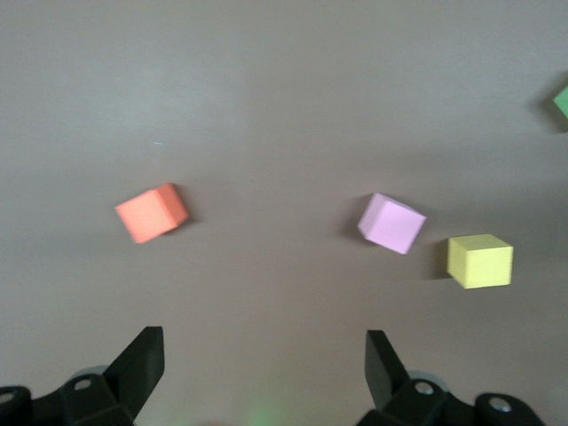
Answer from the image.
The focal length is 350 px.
Fill the blank with left or right so the sentence is correct for the camera view: 'The gripper is not to the ___ of the cube seen at 389,224.'
=> Right.
After an up-down flip of the picture, where would the cube seen at 389,224 sit relative to the yellow block seen at 480,259: right or left?
=> Left.
